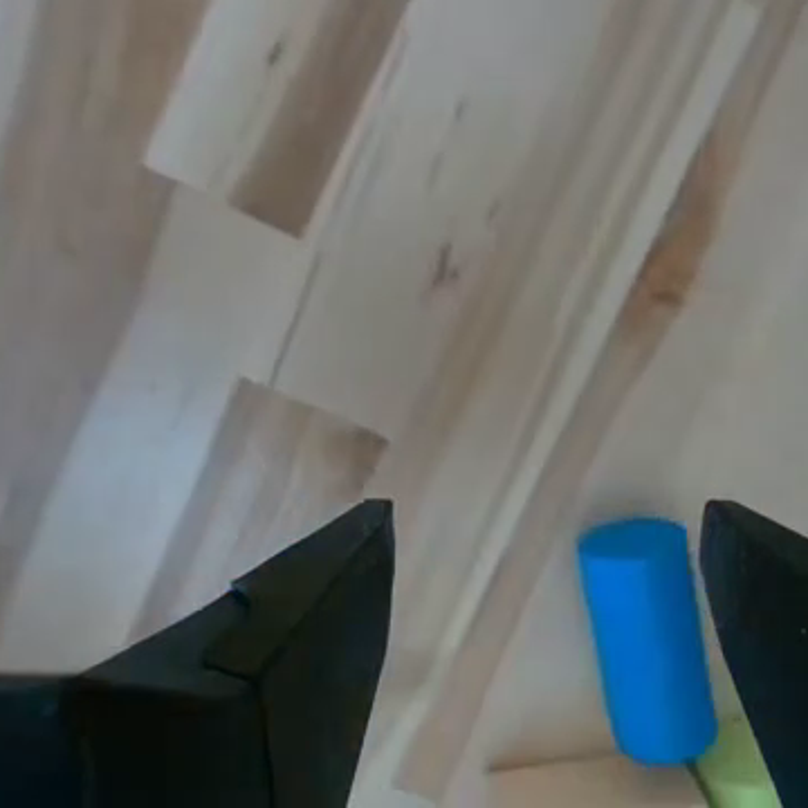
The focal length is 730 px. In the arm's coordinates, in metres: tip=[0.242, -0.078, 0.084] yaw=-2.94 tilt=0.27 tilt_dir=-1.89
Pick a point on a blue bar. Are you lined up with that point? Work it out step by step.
Blue bar: pixel (643, 640)
Where the gripper would land: (480, 434)
Error right in the image ≈ 0.044 m
Error up in the image ≈ -0.057 m
Image right, in the arm's axes = (cos(yaw), sin(yaw)) = (cos(-2.94), sin(-2.94)) = (-0.980, -0.200)
Image up, in the arm's axes = (-sin(yaw), cos(yaw)) = (0.200, -0.980)
Move = error right * image right + error up * image up = 0.044 * (-0.980, -0.200) + (-0.057) * (0.200, -0.980) = (-0.055, 0.047) m
Goal = tip + move = (0.242, -0.078) + (-0.055, 0.047) = (0.187, -0.031) m
Length of the move = sqrt((-0.055)^2 + 0.047^2) = 0.072 m
Lined up (within 0.02 m)? 0.072 >= 0.02, so no
